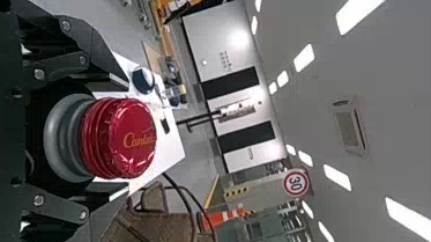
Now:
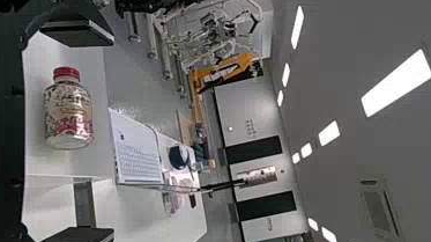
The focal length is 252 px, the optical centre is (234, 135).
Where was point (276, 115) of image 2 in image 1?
[251, 44]
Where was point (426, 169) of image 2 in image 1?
[394, 83]
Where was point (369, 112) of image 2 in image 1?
[343, 30]
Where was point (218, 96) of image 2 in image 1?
[188, 27]
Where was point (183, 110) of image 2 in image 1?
[149, 42]
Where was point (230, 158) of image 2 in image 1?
[207, 93]
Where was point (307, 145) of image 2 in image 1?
[283, 73]
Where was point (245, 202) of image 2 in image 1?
[225, 135]
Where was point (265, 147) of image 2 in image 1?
[241, 80]
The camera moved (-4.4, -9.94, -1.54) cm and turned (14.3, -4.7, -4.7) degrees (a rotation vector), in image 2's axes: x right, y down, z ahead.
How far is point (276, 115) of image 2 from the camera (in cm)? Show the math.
Match in image 1: (251, 44)
Lens distortion: small
With the camera's turn undone = (251, 44) rotated by (-14.3, 4.7, 4.7) degrees = (275, 112)
Disparity in y = 112 - 115 = -3 px, too small to triangulate
Depth ≈ 989.9 cm
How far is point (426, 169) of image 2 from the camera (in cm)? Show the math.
Match in image 1: (394, 83)
Lens distortion: small
With the camera's turn undone = (394, 83) rotated by (-14.3, 4.7, 4.7) degrees = (423, 160)
Disparity in y = 160 - 169 = -9 px, too small to triangulate
Depth ≈ 239.1 cm
